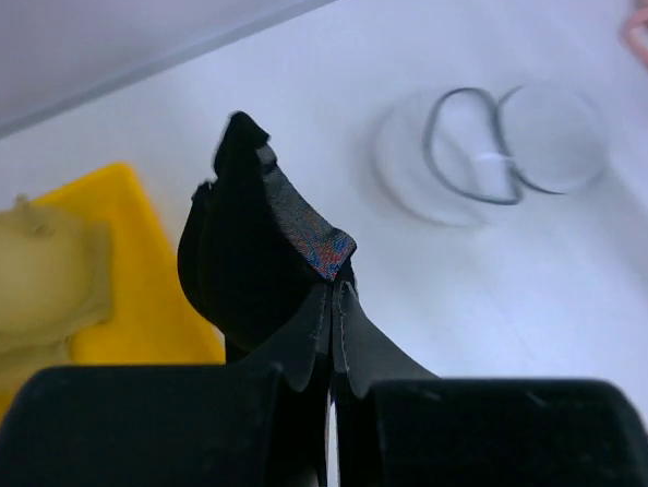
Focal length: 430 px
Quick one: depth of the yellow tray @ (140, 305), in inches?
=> 19.7 inches.
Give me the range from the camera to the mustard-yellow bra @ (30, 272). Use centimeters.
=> 44.3 centimeters.
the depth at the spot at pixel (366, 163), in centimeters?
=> 56.2 centimeters.
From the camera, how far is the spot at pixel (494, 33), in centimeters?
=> 62.8 centimeters.
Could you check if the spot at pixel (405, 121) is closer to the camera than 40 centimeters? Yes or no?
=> No.
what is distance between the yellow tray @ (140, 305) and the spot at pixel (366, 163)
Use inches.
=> 13.0 inches.
